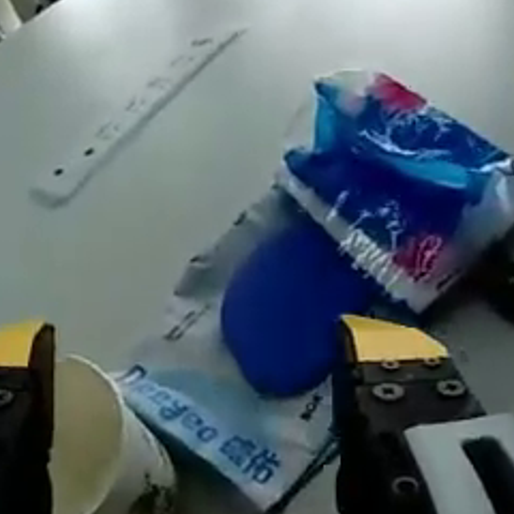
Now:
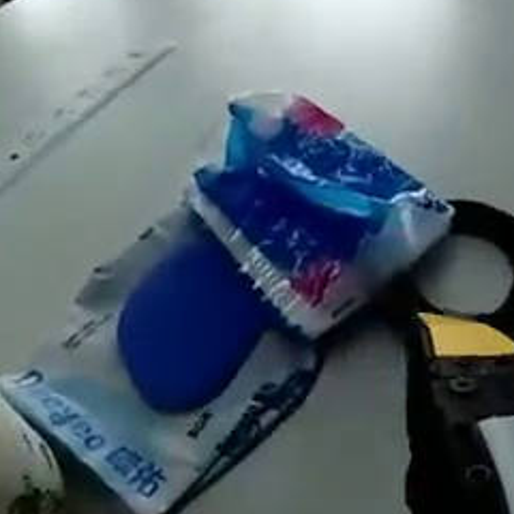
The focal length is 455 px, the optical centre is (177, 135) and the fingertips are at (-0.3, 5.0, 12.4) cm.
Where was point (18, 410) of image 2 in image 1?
[131, 407]
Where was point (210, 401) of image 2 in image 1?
[320, 382]
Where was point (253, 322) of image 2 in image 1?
[357, 300]
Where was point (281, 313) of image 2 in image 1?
[385, 289]
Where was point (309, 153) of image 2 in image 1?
[395, 129]
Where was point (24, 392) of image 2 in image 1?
[130, 389]
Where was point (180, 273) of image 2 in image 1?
[278, 256]
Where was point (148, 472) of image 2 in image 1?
[262, 458]
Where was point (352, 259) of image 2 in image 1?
[453, 231]
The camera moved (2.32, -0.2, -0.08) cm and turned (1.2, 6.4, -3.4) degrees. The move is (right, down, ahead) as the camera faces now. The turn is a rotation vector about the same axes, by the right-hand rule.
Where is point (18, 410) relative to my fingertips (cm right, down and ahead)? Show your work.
Same point in image 1: (131, 407)
Lens distortion: too large to triangulate
Estimated depth ≈ 17.5 cm
Right of the camera ≈ -7.5 cm
Down from the camera ≈ 12.9 cm
Offset = (right, down, depth) - fingertips = (-7.5, 12.9, 17.5) - (-0.3, 5.0, 12.4) = (-7.2, 7.9, 5.1) cm
Between the fingers? no
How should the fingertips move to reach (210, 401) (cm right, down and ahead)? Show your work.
Same point in image 1: (320, 382)
Lens distortion: too large to triangulate
Estimated depth ≈ 18.6 cm
Right of the camera ≈ 1.5 cm
Down from the camera ≈ 12.4 cm
Offset = (right, down, depth) - fingertips = (1.5, 12.4, 18.6) - (-0.3, 5.0, 12.4) = (1.8, 7.4, 6.2) cm
Between the fingers? no
